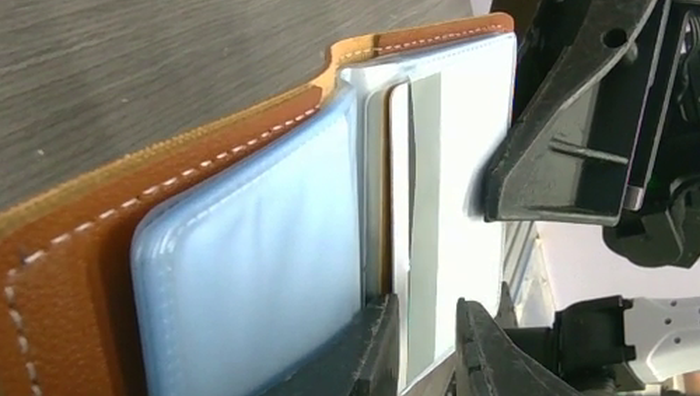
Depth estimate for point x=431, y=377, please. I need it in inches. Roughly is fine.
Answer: 19
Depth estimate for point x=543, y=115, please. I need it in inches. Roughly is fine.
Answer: 7
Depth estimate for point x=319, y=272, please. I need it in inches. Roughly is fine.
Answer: 5
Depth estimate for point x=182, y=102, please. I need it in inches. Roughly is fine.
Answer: 11
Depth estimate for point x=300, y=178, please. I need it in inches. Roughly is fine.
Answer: 4
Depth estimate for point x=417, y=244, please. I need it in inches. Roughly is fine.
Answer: 6
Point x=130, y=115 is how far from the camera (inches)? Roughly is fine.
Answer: 10
